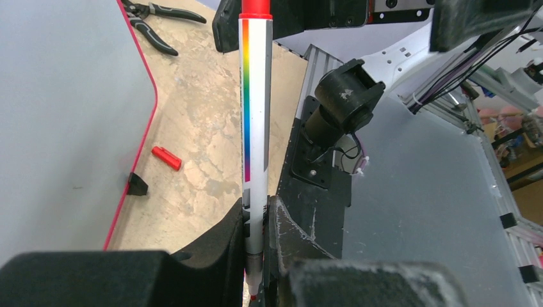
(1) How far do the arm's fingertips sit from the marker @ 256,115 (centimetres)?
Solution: 6.8 cm
